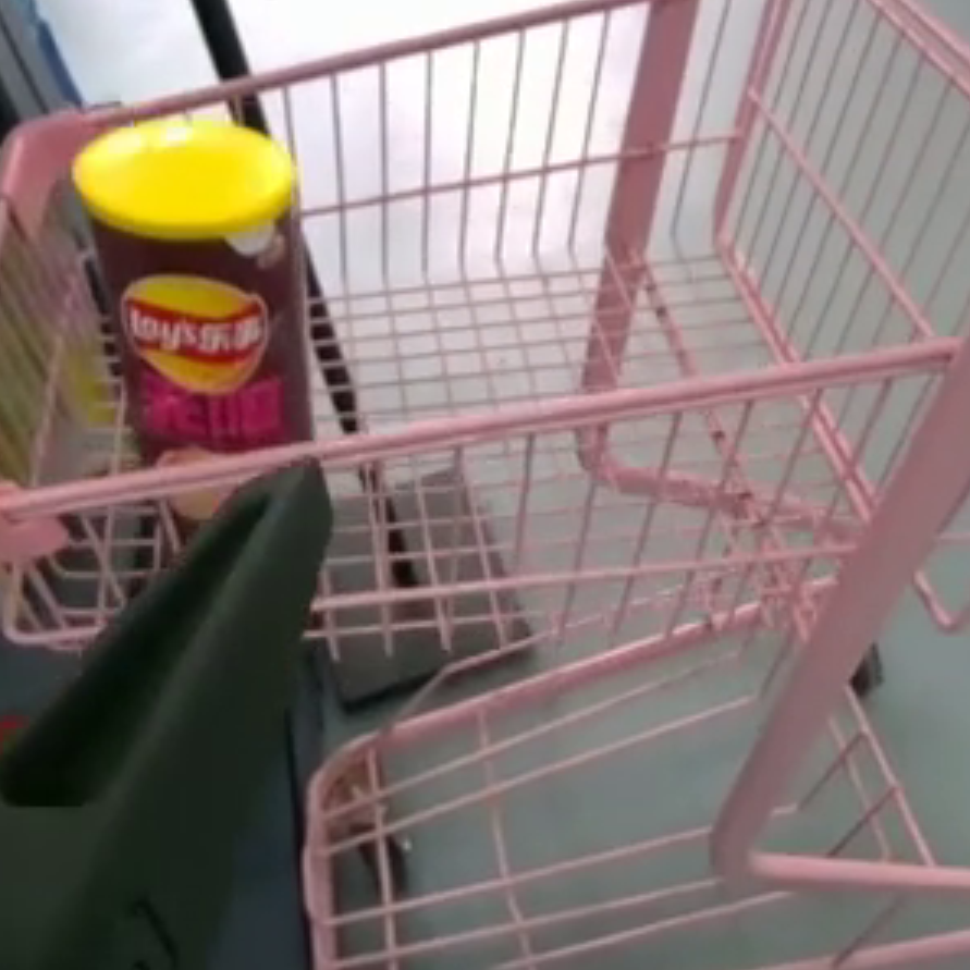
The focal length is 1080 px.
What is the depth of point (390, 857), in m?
0.982
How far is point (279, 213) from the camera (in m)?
0.363
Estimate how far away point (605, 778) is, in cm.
106.4
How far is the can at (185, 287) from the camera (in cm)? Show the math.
Actual span ≈ 6.5 cm
Endpoints: (109, 300), (303, 268)
Span in the image = √((303 − 109)² + (300 − 268)²) = 197 px
Distance = focal length × actual span / span in the image = 1080 × 6.5 / 197 = 35.6 cm
